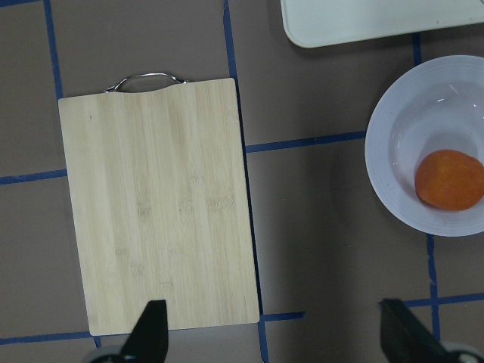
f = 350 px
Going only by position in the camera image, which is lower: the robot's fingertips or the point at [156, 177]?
the robot's fingertips
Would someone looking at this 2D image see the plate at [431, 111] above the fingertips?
yes
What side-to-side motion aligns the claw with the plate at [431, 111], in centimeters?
right: 22.7 centimeters
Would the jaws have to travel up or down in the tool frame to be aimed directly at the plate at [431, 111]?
up
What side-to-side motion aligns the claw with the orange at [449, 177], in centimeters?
right: 22.4 centimeters
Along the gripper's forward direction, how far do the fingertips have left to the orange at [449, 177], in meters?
0.253 meters
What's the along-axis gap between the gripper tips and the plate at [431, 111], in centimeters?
30.9 centimeters
